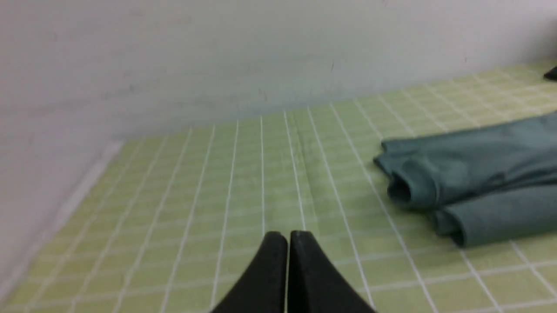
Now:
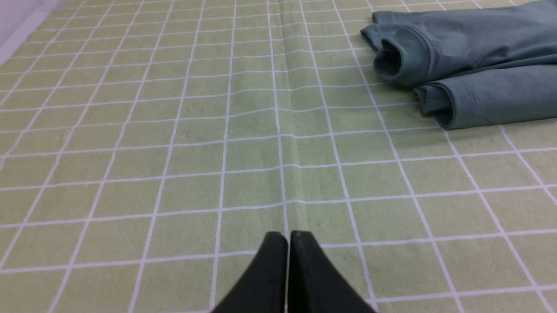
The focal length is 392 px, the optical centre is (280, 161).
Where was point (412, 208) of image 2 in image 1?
out of view
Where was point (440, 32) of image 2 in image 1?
[441, 161]
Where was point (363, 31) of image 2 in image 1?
[375, 158]
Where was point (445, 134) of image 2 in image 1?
[462, 253]
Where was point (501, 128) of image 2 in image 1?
[512, 244]
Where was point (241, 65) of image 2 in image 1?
[272, 199]
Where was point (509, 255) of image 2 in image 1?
out of view
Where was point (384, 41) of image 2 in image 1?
[393, 173]
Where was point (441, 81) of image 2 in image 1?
[449, 208]
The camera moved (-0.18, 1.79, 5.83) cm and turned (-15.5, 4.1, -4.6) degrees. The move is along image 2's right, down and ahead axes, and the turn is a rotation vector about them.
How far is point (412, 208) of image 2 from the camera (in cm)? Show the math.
Same point in image 1: out of view, so can't triangulate
Depth by eye ≈ 28.4 cm
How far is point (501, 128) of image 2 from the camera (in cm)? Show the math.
Same point in image 1: (512, 244)
Lens distortion: small
Without the rotation = (512, 244) rotated by (15.5, -4.1, 4.6) degrees = (468, 152)
Shift in x = 468 − 501 = -33 px
Pixels from centre = 468 − 280 = 188 px
Depth = (focal length × move right − pixels from centre × move ahead) / shift = (392 × (-0.18) − 188 × 5.83) / (-33) = (-70.56 − 1096.04) / (-33) = -1166.6 / (-33) = 35.4 cm
